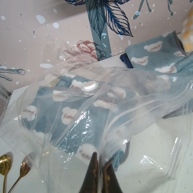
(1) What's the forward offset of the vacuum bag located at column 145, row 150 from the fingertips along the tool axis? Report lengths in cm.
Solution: 14.0
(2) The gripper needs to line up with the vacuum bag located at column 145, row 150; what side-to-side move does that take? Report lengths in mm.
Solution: right by 130
